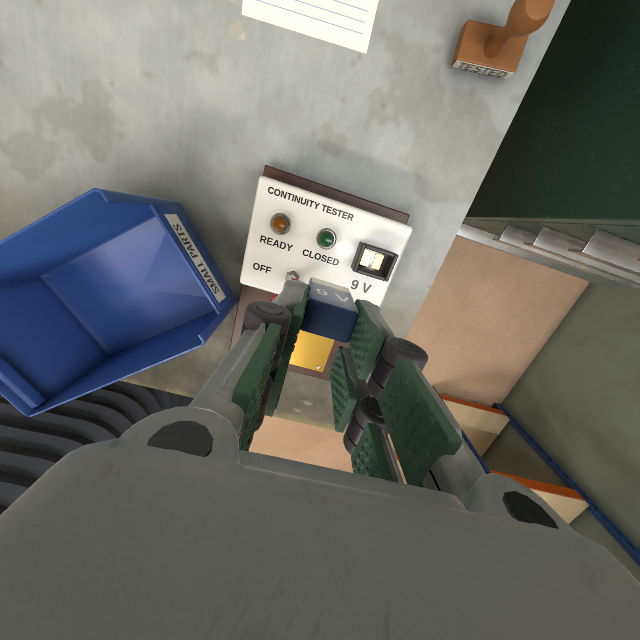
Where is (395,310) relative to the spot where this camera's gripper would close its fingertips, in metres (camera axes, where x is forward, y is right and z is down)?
(0.237, 0.109, -0.028)

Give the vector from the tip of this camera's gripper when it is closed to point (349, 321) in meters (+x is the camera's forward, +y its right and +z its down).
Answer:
(-0.006, 0.014, -0.013)

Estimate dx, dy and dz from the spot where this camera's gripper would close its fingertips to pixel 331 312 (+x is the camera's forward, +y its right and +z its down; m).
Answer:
(-0.008, 0.005, -0.017)

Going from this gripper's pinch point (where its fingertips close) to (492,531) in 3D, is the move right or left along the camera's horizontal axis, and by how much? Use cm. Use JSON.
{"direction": "right", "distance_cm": 2.4}

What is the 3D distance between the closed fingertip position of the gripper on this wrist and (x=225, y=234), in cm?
26.3

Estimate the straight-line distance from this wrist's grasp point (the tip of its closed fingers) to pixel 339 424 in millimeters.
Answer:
37

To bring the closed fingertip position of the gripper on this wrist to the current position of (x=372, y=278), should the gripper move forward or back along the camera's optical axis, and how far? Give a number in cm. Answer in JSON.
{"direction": "forward", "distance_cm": 14.6}

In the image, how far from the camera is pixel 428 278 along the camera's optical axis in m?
0.348

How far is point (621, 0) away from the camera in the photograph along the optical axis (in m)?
0.368

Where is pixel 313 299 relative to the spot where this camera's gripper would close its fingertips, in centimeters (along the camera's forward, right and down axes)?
(-0.9, -0.3, -2.4)

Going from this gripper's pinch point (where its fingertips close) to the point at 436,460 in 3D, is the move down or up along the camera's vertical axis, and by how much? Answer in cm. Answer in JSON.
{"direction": "down", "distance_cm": 1.8}

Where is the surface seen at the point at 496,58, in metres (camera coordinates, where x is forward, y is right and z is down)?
(0.246, 0.172, -0.254)

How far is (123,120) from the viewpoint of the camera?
0.917 ft

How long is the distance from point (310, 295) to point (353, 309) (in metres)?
0.022

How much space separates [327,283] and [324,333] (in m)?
0.042

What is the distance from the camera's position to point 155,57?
10.20 inches

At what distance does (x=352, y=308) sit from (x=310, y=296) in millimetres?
22

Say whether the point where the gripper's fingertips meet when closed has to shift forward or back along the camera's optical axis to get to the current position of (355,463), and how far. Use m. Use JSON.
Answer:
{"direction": "back", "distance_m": 0.031}

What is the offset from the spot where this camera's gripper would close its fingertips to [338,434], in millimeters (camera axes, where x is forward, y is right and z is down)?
(1372, 110, 665)

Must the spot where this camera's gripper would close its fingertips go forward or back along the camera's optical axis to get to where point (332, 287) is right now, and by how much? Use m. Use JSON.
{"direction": "forward", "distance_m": 0.021}
